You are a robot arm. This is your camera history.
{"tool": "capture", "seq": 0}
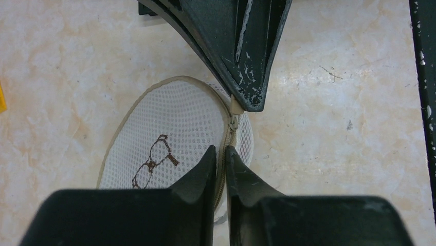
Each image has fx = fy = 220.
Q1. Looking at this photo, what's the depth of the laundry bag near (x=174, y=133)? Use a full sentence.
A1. The laundry bag near (x=174, y=133) lies at roughly 18.9 cm from the camera.

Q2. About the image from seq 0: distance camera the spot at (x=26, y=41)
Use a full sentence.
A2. Seen from the camera, the spot at (x=26, y=41) lies at a depth of 36.6 cm.

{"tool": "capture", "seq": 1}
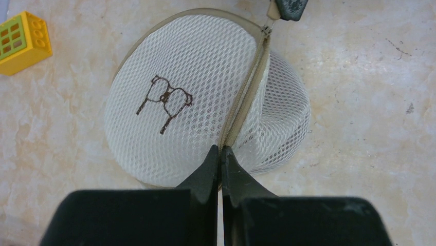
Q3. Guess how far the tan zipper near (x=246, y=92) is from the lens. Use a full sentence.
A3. Measured from the camera, the tan zipper near (x=246, y=92) is 15.0 cm away.

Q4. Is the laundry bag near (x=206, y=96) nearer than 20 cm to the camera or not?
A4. Yes

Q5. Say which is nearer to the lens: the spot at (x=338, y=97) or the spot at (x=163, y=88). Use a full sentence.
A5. The spot at (x=338, y=97) and the spot at (x=163, y=88) differ in depth, and the closer of them is the spot at (x=163, y=88).

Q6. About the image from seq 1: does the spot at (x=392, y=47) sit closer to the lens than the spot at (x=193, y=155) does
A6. No

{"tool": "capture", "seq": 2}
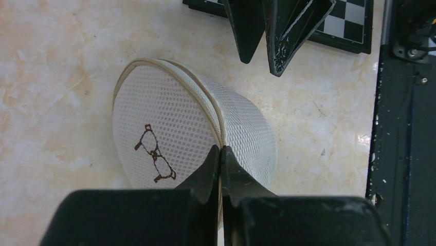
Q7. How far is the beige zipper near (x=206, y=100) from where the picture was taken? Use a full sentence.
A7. Along the camera's viewing axis, the beige zipper near (x=206, y=100) is 16.6 cm out.

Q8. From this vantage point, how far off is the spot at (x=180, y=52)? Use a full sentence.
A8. Relative to the camera, the spot at (x=180, y=52) sits at a depth of 34.0 cm.

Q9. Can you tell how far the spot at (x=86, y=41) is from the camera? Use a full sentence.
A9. In this image, the depth of the spot at (x=86, y=41) is roughly 32.3 cm.

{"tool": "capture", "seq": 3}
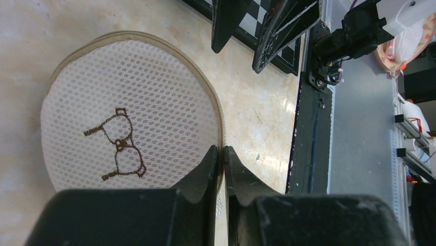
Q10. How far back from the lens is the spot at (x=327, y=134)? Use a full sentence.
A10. Relative to the camera, the spot at (x=327, y=134) sits at a depth of 49.5 cm.

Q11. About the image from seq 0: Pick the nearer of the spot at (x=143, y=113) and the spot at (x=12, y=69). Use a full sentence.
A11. Of the spot at (x=143, y=113) and the spot at (x=12, y=69), the shallower in depth is the spot at (x=143, y=113).

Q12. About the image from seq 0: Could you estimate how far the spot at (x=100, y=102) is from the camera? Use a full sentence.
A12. The picture puts the spot at (x=100, y=102) at a depth of 32.7 cm.

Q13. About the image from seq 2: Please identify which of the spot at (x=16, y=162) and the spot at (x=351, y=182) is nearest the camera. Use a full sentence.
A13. Comparing the spot at (x=16, y=162) and the spot at (x=351, y=182), the smaller distance from the camera belongs to the spot at (x=16, y=162).

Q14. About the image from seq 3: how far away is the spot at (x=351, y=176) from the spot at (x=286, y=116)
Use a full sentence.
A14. As the crow flies, the spot at (x=286, y=116) to the spot at (x=351, y=176) is 25.6 cm.

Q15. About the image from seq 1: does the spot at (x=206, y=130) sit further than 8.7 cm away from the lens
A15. Yes

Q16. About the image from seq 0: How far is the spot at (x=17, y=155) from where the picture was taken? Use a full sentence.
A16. Measured from the camera, the spot at (x=17, y=155) is 34.0 cm away.

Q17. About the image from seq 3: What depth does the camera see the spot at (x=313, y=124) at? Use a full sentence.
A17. The distance from the camera to the spot at (x=313, y=124) is 47.2 cm.

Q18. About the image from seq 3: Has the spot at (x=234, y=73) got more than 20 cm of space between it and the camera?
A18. Yes

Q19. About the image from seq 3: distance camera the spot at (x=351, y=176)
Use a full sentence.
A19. The distance from the camera to the spot at (x=351, y=176) is 53.1 cm.

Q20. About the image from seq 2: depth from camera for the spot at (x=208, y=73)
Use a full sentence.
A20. The camera sees the spot at (x=208, y=73) at a depth of 34.0 cm.

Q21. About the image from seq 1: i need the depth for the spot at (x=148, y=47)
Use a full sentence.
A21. From the lens, the spot at (x=148, y=47) is about 20.8 cm away.

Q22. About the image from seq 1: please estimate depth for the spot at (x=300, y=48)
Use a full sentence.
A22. The camera is separated from the spot at (x=300, y=48) by 27.0 cm.

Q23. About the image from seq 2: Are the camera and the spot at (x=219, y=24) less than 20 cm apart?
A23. No

